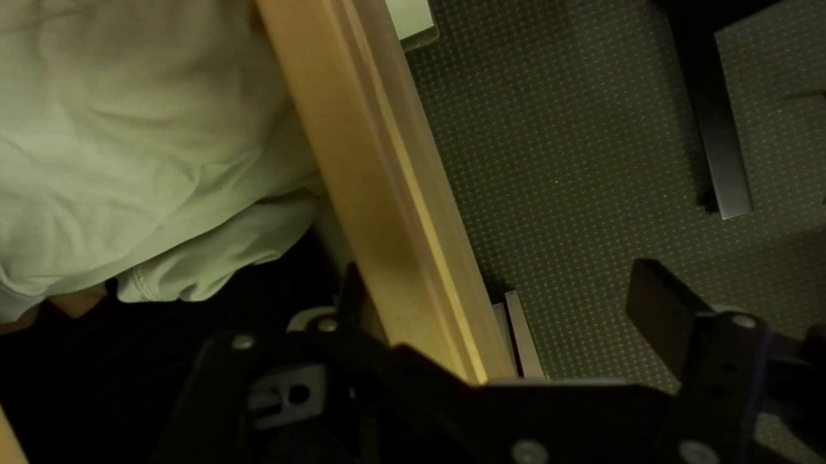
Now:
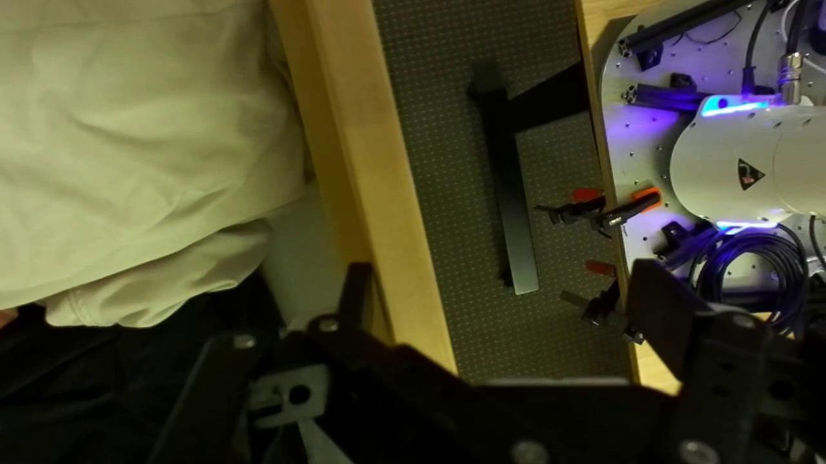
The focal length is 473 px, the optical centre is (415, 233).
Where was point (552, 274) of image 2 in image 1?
[765, 194]
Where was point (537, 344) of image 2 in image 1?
[748, 275]
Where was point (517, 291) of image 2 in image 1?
[724, 216]
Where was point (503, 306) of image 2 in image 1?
[704, 235]
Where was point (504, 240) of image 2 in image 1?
[701, 161]
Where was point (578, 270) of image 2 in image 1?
[799, 186]
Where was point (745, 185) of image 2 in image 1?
out of view
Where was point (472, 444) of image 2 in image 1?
on the gripper
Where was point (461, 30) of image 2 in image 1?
out of view
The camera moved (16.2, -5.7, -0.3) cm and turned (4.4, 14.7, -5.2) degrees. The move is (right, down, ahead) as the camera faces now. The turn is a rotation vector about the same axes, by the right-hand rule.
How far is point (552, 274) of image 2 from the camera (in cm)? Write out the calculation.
Same point in image 1: (765, 194)
Lens distortion: small
Corrected for the turn = (765, 194) rotated by (-4.4, -14.7, 5.2) degrees = (604, 256)
Disparity in x = 604 - 552 = 52 px
Pixels from centre = 604 - 415 = 189 px
Depth = (focal length · move right - pixels from centre · move ahead) / disparity = (473 · 16.2 - 189 · (-0.3)) / 52 = (7662.6 - (-56.7)) / 52 = 7719.3 / 52 = 148.4 cm
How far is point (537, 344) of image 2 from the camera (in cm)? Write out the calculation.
Same point in image 1: (748, 275)
Lens distortion: small
Corrected for the turn = (748, 275) rotated by (-4.4, -14.7, 5.2) degrees = (588, 326)
Disparity in x = 588 - 537 = 51 px
Pixels from centre = 588 - 415 = 173 px
Depth = (focal length · move right - pixels from centre · move ahead) / disparity = (473 · 16.2 - 173 · (-0.3)) / 51 = (7662.6 - (-51.9)) / 51 = 7714.5 / 51 = 151.3 cm
